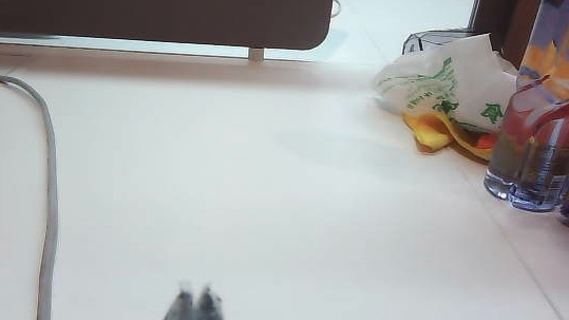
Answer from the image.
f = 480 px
how far sideways is the white bag at pixel x=449, y=85 from the tool tip

21.3 centimetres to the right

How far forward of the tool tip is the white bag at pixel x=449, y=85, along the tool axis?

approximately 36.8 centimetres

